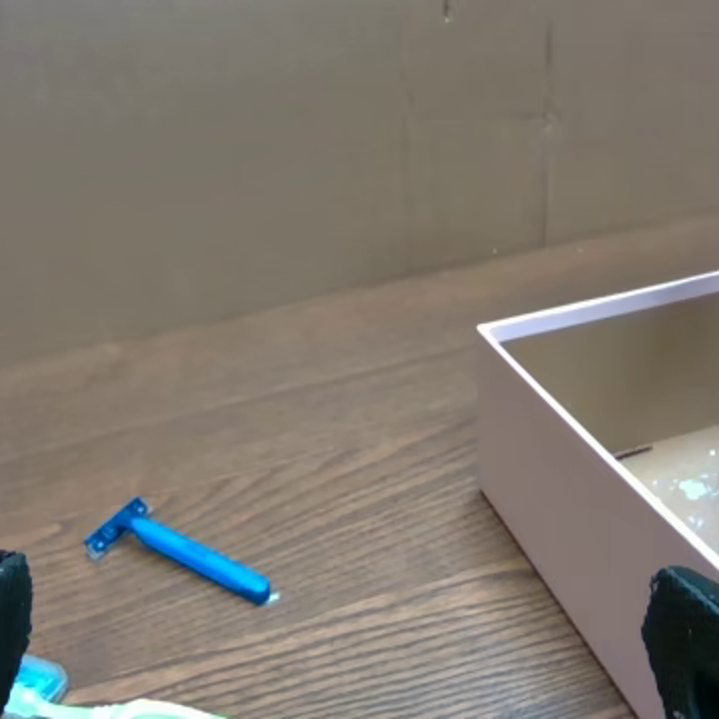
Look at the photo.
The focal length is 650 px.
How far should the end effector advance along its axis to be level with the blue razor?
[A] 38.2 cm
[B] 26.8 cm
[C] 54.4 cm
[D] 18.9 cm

[D] 18.9 cm

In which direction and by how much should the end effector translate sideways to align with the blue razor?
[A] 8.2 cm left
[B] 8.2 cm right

[A] 8.2 cm left

